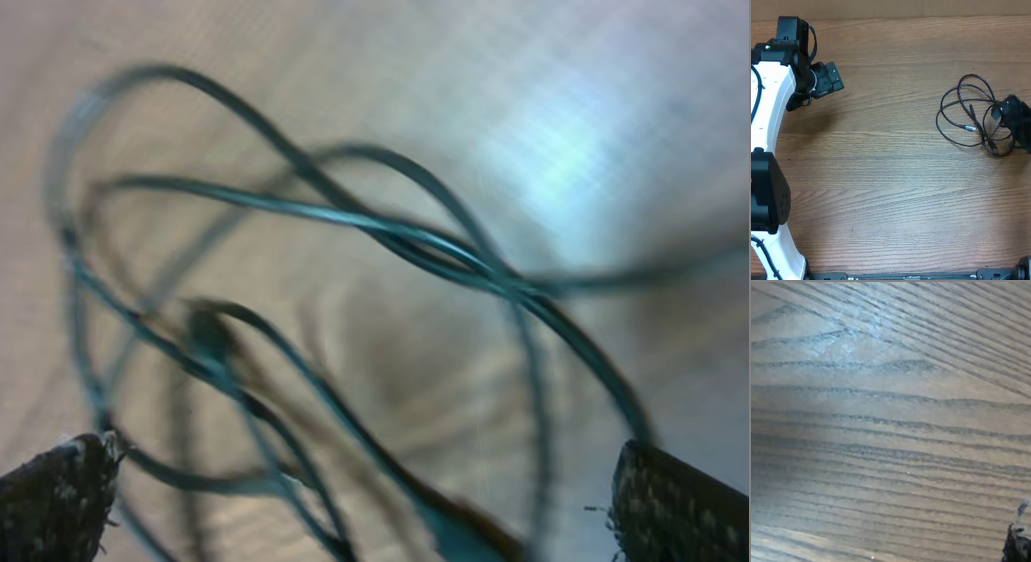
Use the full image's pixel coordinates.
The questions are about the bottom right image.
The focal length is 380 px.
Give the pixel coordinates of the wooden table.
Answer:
(823,384)

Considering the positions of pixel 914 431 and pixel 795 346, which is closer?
pixel 795 346

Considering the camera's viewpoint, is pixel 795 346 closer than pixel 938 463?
Yes

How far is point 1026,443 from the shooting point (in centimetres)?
25.4

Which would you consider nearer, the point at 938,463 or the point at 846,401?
the point at 846,401

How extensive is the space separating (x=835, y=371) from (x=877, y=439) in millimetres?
47

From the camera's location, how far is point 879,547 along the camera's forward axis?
0.771 feet

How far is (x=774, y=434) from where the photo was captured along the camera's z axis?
0.646 ft

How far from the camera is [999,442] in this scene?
24.7 centimetres

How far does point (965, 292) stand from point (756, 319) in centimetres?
11.6

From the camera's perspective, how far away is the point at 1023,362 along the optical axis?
0.24m

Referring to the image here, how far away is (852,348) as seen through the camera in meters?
0.20

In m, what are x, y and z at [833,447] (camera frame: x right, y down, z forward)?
(-0.033, 0.015, 0.210)

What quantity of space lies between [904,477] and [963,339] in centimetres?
8.6

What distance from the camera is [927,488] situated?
0.24 meters

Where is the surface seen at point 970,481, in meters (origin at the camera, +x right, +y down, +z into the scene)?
(0.048, 0.037, 0.246)

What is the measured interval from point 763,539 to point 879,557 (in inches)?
2.91

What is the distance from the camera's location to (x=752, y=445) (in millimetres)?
194
